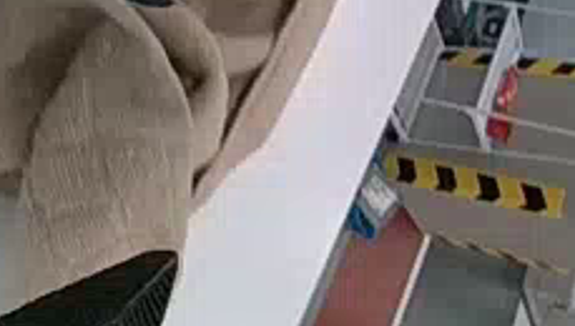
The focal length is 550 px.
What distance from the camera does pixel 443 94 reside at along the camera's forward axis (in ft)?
8.038

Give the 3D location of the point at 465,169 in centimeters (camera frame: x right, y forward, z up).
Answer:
(75.0, 221.8, -2.9)

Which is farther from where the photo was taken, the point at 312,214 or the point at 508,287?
the point at 508,287

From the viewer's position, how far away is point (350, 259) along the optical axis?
2367 millimetres

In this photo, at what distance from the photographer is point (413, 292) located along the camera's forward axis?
10.171 feet

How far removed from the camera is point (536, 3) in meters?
2.490

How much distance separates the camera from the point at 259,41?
0.342 meters

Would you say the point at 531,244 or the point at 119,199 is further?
the point at 531,244

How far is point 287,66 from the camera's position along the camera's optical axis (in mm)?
368

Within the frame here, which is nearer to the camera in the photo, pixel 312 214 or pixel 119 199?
pixel 119 199

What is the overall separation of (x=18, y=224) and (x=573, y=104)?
7.556ft

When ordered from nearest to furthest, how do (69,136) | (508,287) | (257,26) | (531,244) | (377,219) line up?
(69,136) → (257,26) → (377,219) → (531,244) → (508,287)

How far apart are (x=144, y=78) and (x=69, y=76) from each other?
0.109 feet

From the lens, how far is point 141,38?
0.290 metres

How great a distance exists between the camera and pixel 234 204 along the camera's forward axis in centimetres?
43.0

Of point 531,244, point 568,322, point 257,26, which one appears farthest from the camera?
point 568,322

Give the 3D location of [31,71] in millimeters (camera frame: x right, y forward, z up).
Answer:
(-117, 275, 43)

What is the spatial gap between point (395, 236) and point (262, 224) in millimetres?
2357

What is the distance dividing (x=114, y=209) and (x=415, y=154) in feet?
7.150

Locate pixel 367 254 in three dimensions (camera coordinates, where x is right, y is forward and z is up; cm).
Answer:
(37.2, 250.2, -41.8)

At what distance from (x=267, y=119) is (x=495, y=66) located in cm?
186.5

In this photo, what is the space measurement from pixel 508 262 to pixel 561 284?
6.145 feet

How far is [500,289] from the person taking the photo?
199.16 inches
